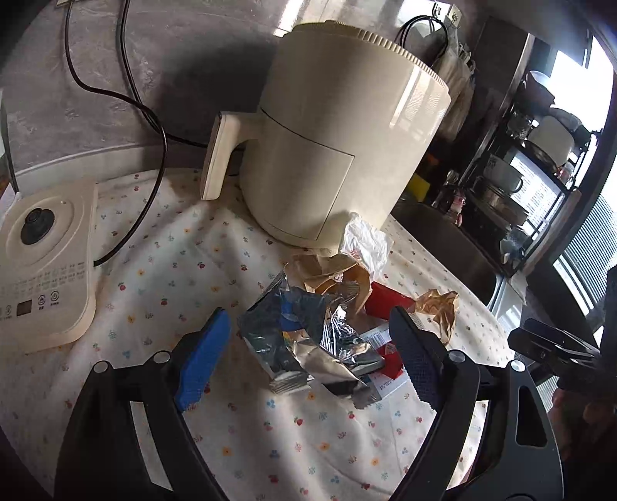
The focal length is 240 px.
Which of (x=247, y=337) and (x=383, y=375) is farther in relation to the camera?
(x=383, y=375)

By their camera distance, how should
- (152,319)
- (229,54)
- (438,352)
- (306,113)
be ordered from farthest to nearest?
(229,54), (306,113), (152,319), (438,352)

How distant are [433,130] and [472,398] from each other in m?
0.285

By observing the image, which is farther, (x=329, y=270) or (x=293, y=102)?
(x=293, y=102)

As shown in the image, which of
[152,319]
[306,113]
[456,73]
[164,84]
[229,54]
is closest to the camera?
[152,319]

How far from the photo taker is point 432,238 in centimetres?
62.4

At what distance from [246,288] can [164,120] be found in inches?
11.11

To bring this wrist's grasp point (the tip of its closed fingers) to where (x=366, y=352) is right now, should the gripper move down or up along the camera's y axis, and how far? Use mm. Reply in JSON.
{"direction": "down", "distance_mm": 47}

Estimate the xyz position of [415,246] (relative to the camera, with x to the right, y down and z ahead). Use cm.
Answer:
(19.5, -0.2, 40.1)

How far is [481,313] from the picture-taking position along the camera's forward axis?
1.024 feet

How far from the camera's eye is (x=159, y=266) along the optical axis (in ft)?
0.661

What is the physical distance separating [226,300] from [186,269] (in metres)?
0.055

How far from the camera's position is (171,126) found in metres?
0.284

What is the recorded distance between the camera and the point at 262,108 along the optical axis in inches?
9.47

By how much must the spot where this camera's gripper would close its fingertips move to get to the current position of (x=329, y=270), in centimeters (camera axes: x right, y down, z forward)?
(1.6, -1.8, 3.8)

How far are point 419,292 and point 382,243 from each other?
108mm

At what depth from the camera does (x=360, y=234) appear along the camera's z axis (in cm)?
25.7

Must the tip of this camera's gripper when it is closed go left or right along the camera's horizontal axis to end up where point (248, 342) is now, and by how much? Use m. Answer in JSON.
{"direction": "left", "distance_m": 0.032}

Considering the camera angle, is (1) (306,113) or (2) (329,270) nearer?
(2) (329,270)

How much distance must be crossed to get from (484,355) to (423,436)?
0.178 m

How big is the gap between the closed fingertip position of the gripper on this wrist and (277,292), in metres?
0.022

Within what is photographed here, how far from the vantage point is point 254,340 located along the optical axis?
0.397ft

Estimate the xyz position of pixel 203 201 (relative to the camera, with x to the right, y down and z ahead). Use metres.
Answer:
(-0.138, -0.059, 0.286)

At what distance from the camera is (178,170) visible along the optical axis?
29.4 centimetres

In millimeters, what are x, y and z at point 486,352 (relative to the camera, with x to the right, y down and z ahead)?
(267, 158, 255)

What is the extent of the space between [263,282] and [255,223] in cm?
8.5

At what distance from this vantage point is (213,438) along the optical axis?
11.8 centimetres
